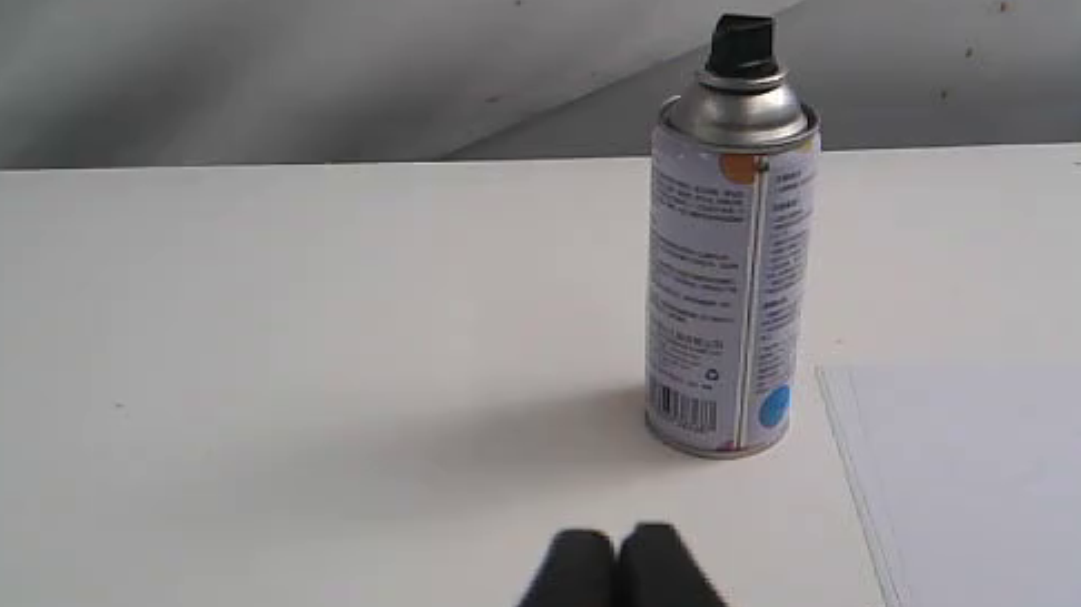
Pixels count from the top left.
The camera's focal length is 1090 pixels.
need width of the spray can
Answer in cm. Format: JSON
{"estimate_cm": 5.7}

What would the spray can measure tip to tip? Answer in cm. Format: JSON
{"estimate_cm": 16.5}

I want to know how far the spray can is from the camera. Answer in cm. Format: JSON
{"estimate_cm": 38.4}

